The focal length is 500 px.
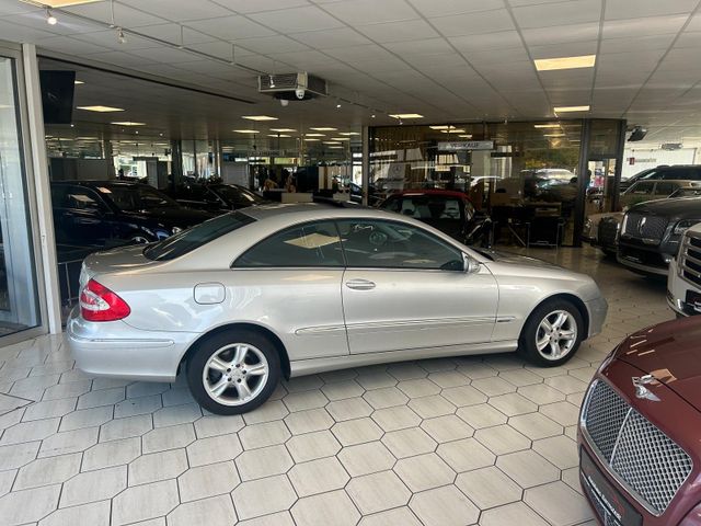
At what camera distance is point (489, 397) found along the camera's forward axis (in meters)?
3.59

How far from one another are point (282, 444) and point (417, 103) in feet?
24.4

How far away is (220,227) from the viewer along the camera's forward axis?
3551 mm

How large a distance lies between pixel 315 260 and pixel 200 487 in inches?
60.3

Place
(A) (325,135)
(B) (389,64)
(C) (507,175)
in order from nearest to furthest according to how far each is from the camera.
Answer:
(B) (389,64) < (C) (507,175) < (A) (325,135)

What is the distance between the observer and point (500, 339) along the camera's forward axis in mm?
3840

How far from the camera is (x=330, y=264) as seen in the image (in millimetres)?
3412

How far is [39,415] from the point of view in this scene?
130 inches

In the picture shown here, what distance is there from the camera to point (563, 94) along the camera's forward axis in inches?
312

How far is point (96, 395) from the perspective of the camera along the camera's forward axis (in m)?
3.60

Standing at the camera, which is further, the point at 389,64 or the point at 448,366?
the point at 389,64

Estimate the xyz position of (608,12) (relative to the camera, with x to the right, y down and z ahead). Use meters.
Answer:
(1.97, -1.91, 3.83)

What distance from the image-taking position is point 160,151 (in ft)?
76.6

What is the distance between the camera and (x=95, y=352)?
9.71ft

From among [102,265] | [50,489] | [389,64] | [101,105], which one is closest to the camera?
[50,489]

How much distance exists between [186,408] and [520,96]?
7148 millimetres

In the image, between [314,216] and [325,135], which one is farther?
[325,135]

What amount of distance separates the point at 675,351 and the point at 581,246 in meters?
10.4

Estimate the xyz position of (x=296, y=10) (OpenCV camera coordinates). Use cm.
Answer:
(-41, -191, 379)

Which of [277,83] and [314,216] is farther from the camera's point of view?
[277,83]

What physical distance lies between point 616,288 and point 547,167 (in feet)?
18.9

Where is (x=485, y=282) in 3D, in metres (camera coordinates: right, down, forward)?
(1.00, 0.14, 3.70)

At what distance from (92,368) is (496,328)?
277 cm
